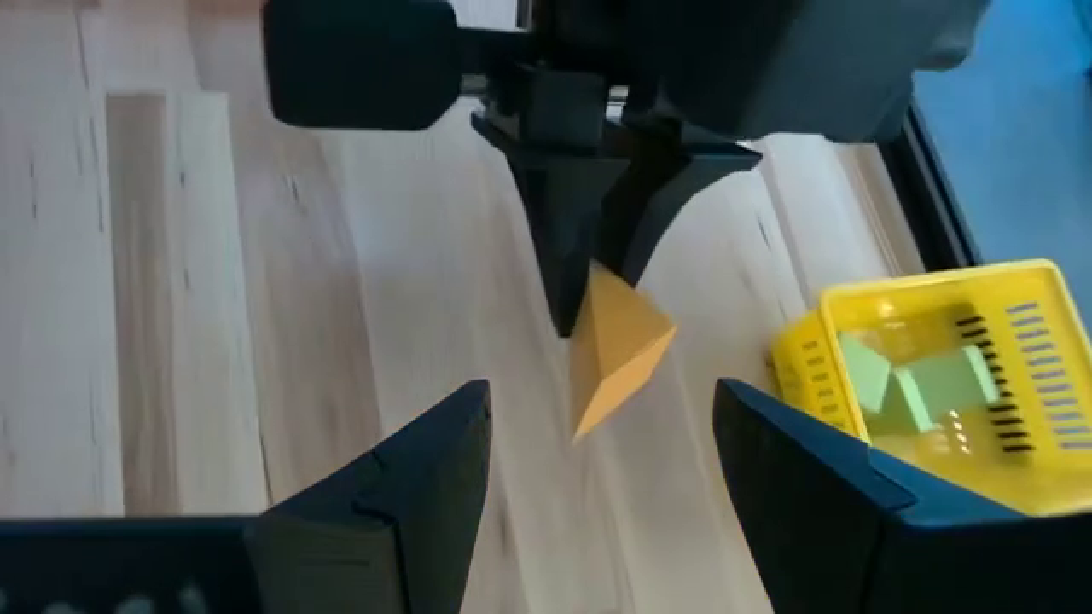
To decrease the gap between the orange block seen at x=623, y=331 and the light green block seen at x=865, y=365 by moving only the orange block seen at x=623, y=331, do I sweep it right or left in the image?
Right
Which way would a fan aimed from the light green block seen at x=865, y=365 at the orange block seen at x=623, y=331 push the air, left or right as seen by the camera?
Left
